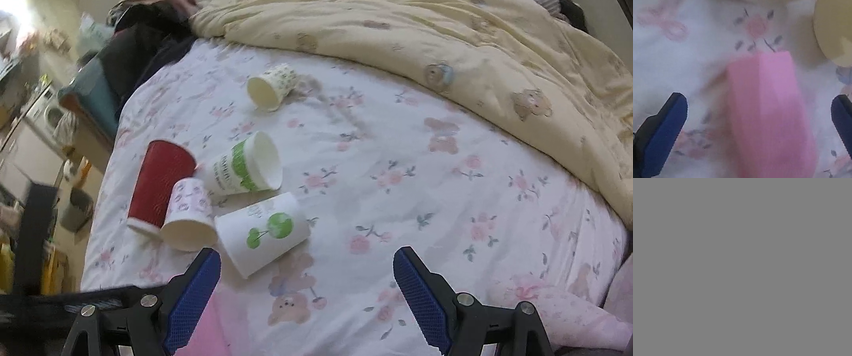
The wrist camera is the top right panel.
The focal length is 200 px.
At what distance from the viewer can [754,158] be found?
133 millimetres

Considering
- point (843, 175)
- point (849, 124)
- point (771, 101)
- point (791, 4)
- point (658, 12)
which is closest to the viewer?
point (849, 124)

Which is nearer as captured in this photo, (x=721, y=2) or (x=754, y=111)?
(x=754, y=111)

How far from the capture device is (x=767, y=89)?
0.13 meters

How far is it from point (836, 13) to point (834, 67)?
0.206 ft

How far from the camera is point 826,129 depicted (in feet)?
0.64

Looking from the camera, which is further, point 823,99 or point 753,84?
point 823,99

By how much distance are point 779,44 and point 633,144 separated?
0.487 ft

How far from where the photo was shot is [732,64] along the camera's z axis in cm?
14.1

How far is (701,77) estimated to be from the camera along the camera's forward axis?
0.552ft

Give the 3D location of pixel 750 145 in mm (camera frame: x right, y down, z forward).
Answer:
(5, 39, 134)

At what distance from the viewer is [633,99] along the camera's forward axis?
155 mm

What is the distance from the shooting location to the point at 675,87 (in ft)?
0.54

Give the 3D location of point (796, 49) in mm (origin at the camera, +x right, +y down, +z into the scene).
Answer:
(52, -36, 184)

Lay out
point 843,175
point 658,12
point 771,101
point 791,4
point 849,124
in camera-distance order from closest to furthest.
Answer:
1. point 849,124
2. point 771,101
3. point 658,12
4. point 791,4
5. point 843,175

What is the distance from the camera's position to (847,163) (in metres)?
0.20

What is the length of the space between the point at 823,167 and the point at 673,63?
0.581 feet

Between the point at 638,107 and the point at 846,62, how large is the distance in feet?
0.60

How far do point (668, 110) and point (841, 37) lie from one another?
14.4 centimetres

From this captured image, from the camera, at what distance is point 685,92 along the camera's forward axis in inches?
6.52

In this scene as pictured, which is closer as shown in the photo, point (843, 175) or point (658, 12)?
point (658, 12)

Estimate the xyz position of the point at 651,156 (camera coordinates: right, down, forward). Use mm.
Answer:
(-39, 31, 78)

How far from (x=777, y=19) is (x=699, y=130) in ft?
0.40
